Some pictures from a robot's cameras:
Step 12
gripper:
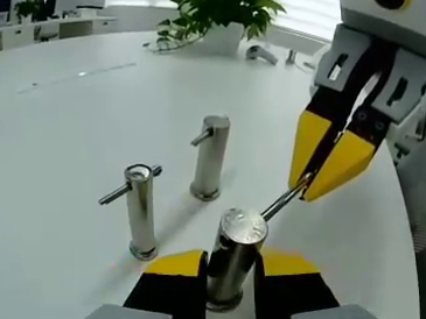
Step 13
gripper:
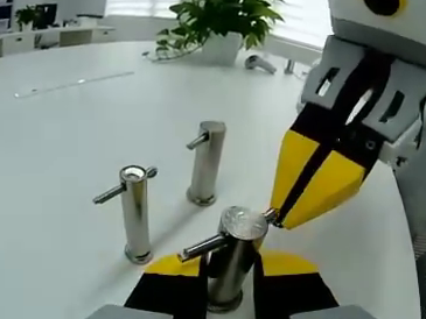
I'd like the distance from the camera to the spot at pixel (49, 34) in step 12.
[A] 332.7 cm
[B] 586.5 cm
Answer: [A] 332.7 cm
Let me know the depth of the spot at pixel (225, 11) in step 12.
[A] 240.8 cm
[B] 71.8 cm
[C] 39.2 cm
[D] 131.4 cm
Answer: [B] 71.8 cm
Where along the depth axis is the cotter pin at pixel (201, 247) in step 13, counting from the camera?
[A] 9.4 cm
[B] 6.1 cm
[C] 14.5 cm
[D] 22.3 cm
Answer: [A] 9.4 cm
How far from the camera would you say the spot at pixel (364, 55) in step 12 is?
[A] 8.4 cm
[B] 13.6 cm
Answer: [B] 13.6 cm
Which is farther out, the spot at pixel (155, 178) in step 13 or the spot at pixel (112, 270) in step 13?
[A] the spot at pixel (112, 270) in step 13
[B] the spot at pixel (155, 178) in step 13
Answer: [B] the spot at pixel (155, 178) in step 13
